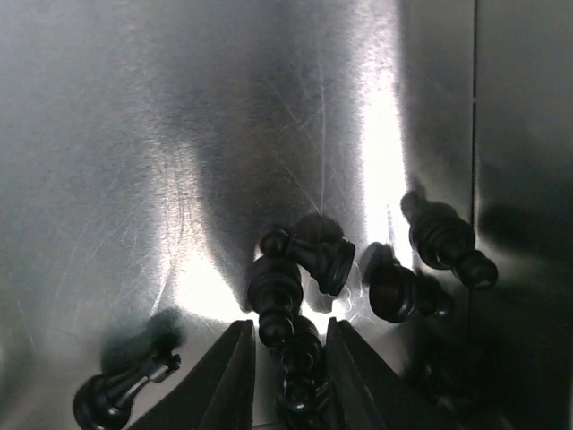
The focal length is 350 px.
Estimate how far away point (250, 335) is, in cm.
8.9
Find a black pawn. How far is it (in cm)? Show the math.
Position in the image: (327, 260)
Edge pixels: (278, 228), (347, 275)
Size in pixels = sqrt((347 - 278)^2 + (275 - 228)^2) = 83 px
True size ≈ 2.3 cm
Depth = focal length * true size / size in pixels = 350 * 2.3 / 83 = 9.7 cm
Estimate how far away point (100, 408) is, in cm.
9.6
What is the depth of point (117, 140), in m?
0.089
